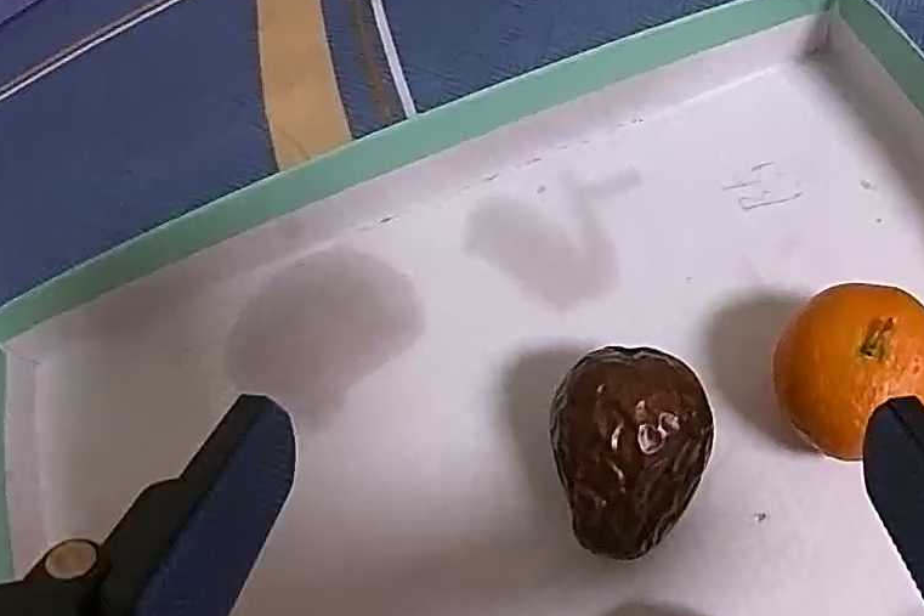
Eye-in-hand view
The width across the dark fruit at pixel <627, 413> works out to 32 mm.
